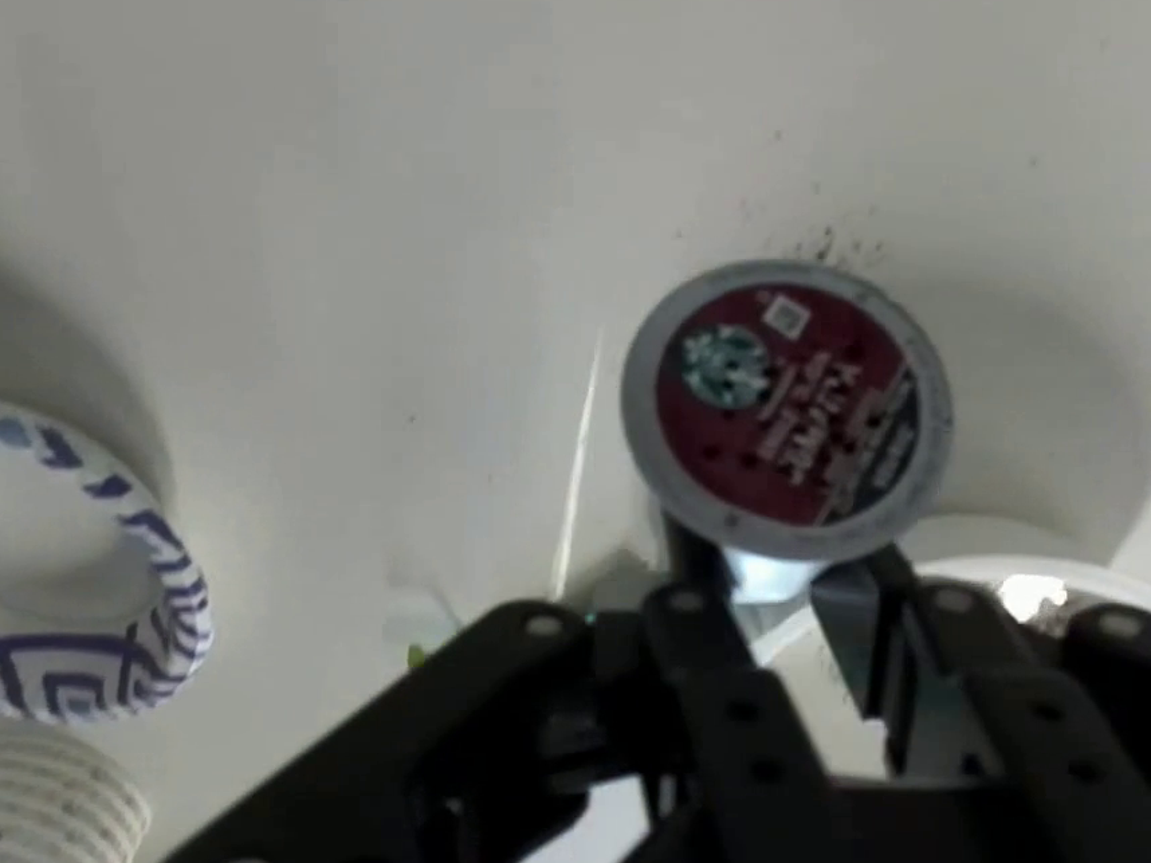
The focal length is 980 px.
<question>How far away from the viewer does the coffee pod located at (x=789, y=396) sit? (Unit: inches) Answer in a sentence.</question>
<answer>The range from the camera to the coffee pod located at (x=789, y=396) is 5.4 in.</answer>
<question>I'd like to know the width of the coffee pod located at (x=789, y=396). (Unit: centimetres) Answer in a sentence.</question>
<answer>Side to side, the width of the coffee pod located at (x=789, y=396) is about 4.6 cm.</answer>
